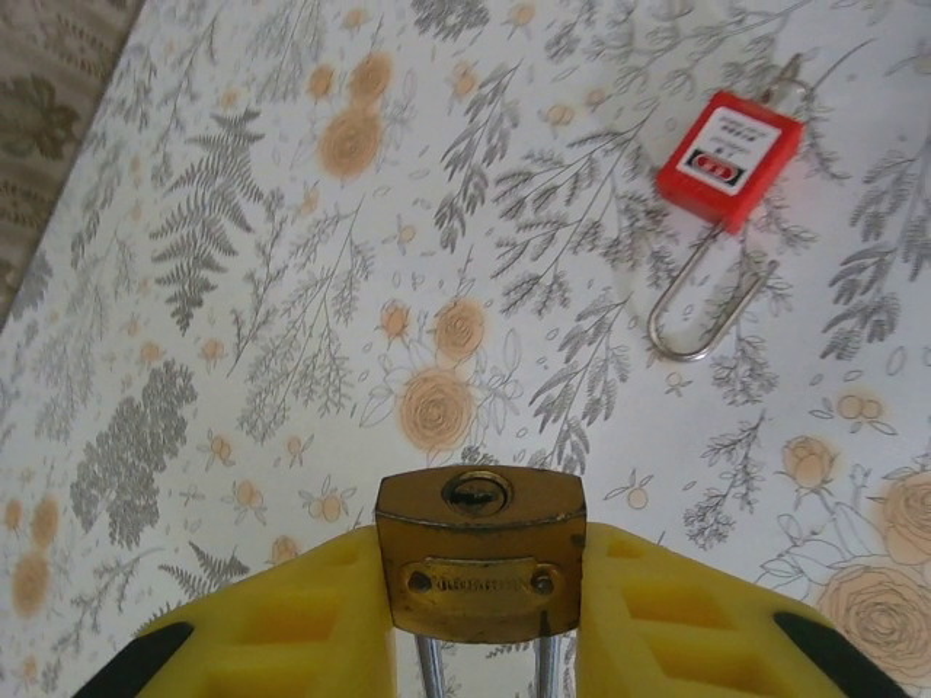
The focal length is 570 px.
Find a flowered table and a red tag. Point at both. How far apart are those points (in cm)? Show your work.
Flowered table: pixel (218, 218), depth ≈ 37.5 cm
Red tag: pixel (728, 157), depth ≈ 22.8 cm
Offset in the image plane ≈ 27.2 cm
Depth offset = 37.5 - 22.8 = 14.7 cm
Straight-line distance = sqrt(offset in the image plane^2 + depth offset^2) = sqrt(27.2^2 + 14.7^2) = 30.9 cm
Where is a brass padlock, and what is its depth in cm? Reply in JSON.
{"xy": [480, 512], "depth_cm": 7.8}
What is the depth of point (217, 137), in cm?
39.2
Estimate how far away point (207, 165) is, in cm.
39.1
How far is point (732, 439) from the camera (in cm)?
22.6
